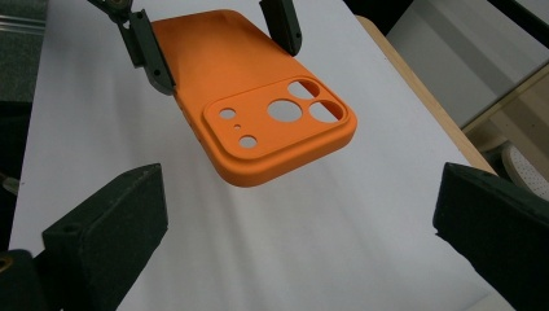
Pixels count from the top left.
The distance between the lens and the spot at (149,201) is 3.1 in.
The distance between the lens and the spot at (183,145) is 9.8 in.
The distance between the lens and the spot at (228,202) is 9.1 in.
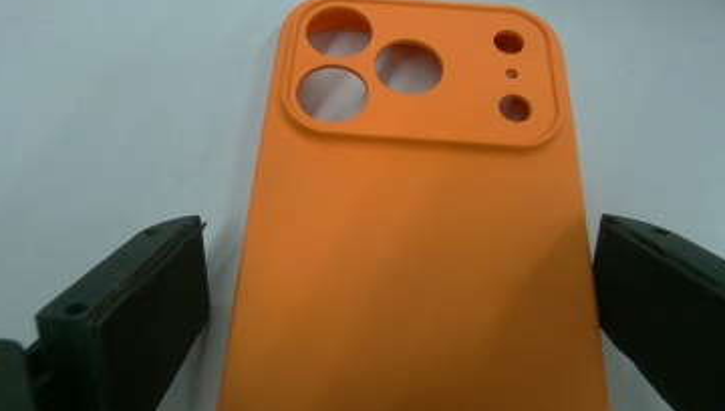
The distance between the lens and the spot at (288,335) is 3.1 in.
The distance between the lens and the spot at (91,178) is 4.3 in.
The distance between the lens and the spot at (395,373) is 3.1 in.
